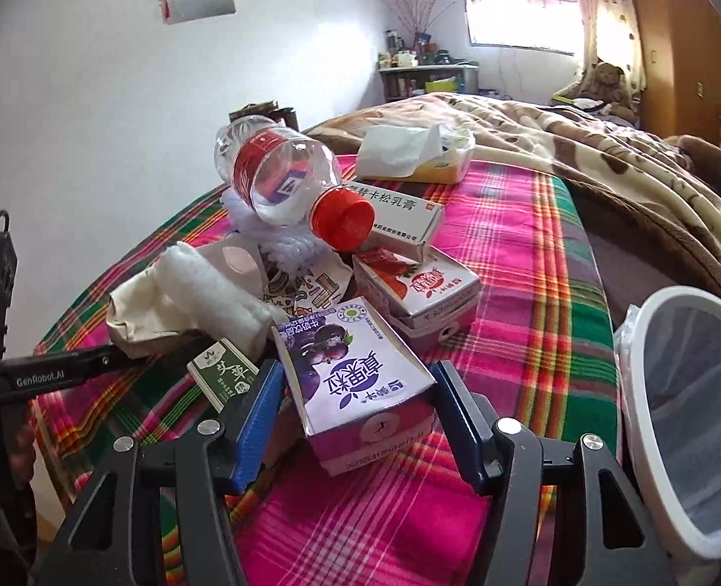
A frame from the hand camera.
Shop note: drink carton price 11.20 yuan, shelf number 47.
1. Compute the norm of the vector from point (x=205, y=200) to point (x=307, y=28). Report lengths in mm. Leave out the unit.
1683
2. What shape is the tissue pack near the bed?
It is roughly a rectangular block, with a tissue sticking out of the top.
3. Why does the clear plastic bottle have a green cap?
The clear plastic bottle's cap is actually red, not green.
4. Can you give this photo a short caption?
Gripper at a cluttered bedroom table
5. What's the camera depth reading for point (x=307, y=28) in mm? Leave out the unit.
1321
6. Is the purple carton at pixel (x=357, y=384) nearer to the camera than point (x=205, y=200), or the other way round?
purple carton at pixel (x=357, y=384)
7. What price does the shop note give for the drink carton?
The note gives a price of 11.20 yuan for the drink carton.
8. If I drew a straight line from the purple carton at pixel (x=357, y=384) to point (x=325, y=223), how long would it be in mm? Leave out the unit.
77
